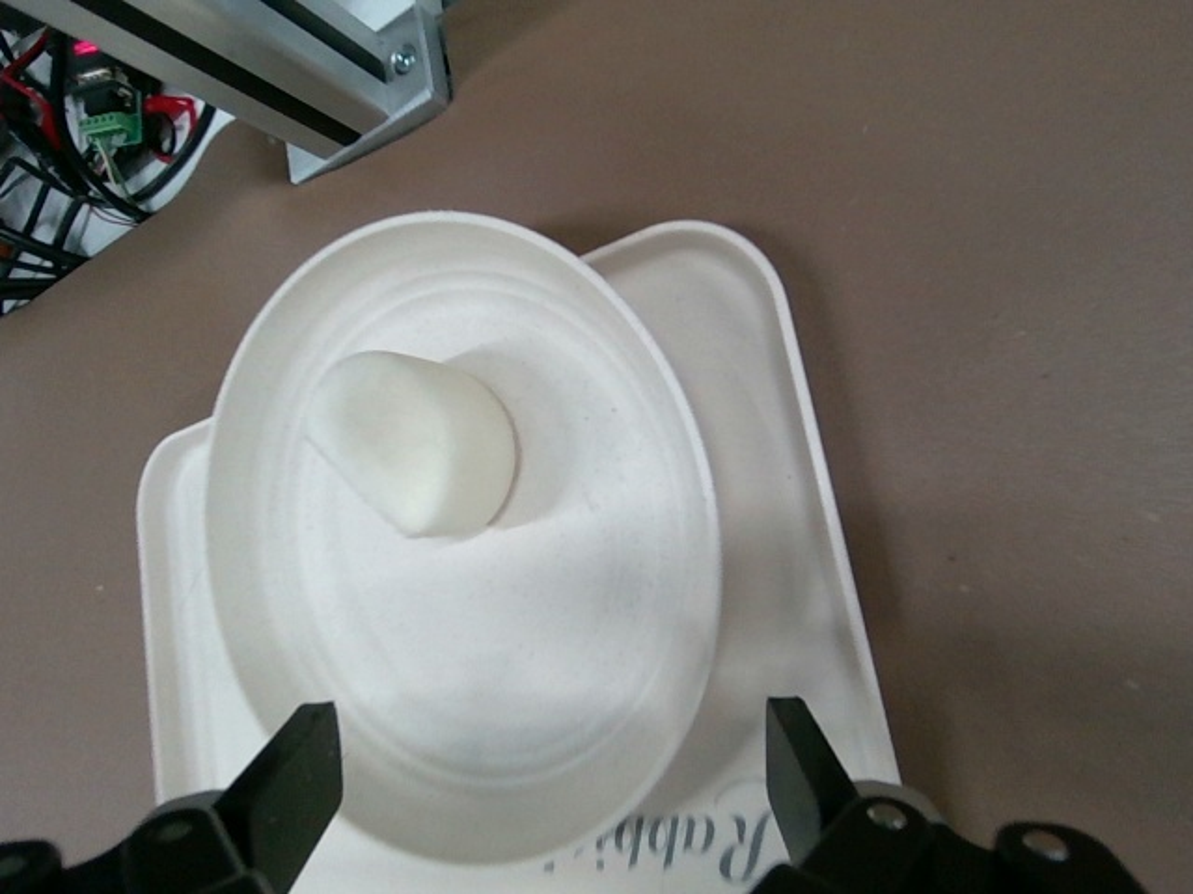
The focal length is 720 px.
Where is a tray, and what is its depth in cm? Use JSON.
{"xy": [796, 494], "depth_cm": 19.5}
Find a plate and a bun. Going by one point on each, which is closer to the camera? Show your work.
Plate: pixel (560, 624), depth ≈ 22.8 cm
Bun: pixel (414, 444), depth ≈ 19.4 cm
Depths: 19.4 < 22.8
Answer: bun
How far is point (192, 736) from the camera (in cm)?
31.8
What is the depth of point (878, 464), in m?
0.187
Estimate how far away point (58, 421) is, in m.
0.387
